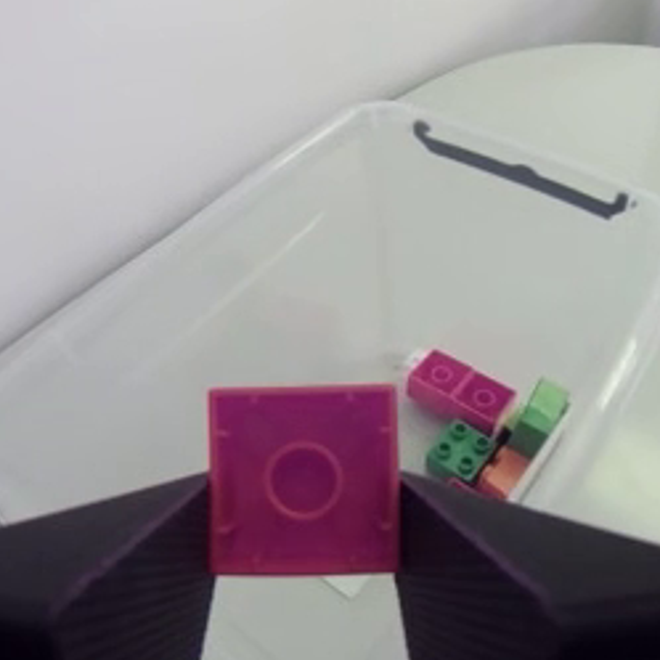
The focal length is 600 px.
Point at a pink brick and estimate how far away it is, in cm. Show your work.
Pixel: (308, 478)
Edges: (208, 478), (396, 478)
Size in pixels = 396 − 208 = 188 px
True size ≈ 3.3 cm
Depth = focal length × true size ÷ size in pixels = 600 × 3.3 ÷ 188 = 10.5 cm
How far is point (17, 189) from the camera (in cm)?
43.3
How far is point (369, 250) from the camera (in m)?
0.363
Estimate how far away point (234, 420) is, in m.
0.105
